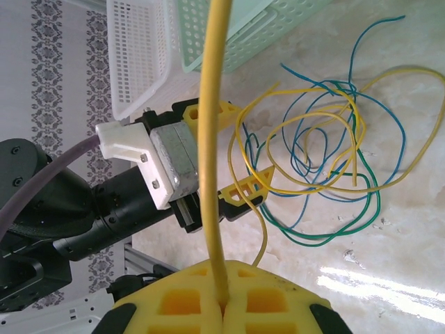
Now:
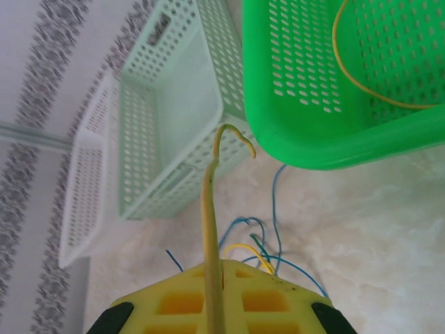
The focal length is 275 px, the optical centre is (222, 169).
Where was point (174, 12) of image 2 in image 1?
out of view
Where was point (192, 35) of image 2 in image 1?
out of view
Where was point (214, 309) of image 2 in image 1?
on the gripper
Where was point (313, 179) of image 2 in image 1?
[406, 24]
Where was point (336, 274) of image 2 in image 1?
[410, 110]
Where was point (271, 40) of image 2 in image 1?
out of view
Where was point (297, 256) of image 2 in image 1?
[372, 98]
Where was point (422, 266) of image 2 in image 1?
out of view
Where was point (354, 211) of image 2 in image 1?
out of view
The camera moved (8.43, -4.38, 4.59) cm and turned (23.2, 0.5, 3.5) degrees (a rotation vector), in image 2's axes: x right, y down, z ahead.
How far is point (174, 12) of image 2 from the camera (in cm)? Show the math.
Same point in image 1: out of view, so can't triangulate
Depth ≈ 46.9 cm
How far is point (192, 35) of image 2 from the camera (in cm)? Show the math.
Same point in image 1: out of view, so can't triangulate
Depth ≈ 50.4 cm
